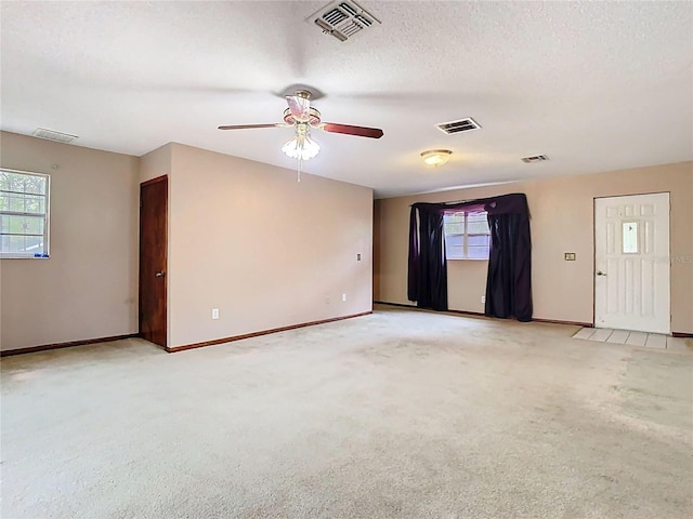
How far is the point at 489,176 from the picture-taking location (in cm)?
589

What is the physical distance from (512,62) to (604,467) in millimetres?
2349

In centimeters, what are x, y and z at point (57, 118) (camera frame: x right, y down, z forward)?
(-261, -128, 344)

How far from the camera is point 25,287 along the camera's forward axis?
4062 millimetres

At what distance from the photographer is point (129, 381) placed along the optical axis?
10.5 ft

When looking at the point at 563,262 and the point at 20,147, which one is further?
the point at 563,262

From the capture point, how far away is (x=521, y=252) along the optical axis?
623cm

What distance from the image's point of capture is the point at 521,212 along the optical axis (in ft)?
20.4

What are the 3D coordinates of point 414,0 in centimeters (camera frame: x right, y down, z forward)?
(32, -125, 183)

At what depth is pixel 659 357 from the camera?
400 centimetres

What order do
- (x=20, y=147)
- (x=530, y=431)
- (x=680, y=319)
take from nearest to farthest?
1. (x=530, y=431)
2. (x=20, y=147)
3. (x=680, y=319)

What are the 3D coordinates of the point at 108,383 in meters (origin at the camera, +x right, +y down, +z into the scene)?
(-1.96, 1.02, 3.15)

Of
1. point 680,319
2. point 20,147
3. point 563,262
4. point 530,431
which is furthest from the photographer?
point 563,262

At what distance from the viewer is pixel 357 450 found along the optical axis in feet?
6.88

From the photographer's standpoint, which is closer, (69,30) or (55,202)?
(69,30)

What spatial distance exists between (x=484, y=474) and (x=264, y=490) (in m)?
1.06

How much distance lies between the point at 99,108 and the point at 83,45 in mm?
1115

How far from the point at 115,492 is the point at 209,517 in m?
0.51

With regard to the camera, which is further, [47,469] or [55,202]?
[55,202]

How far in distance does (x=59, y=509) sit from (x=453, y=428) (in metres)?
2.03

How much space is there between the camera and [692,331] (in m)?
4.94

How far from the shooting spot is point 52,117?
3.41 m

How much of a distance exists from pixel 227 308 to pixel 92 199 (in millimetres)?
2049
